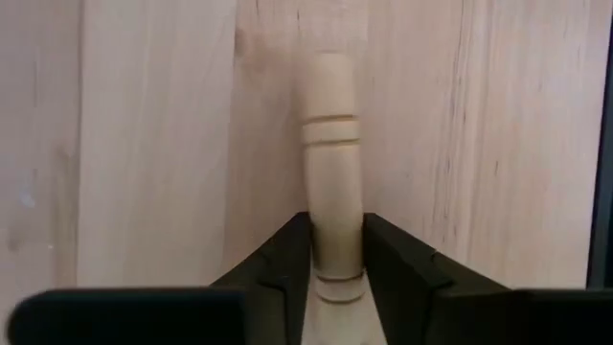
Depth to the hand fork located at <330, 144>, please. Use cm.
9.4 centimetres

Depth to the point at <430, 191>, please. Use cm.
12.0 centimetres

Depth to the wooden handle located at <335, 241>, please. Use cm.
9.7 centimetres

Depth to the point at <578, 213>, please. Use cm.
13.3 centimetres

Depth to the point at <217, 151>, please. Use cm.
10.4 centimetres

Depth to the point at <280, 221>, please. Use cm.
11.0 centimetres

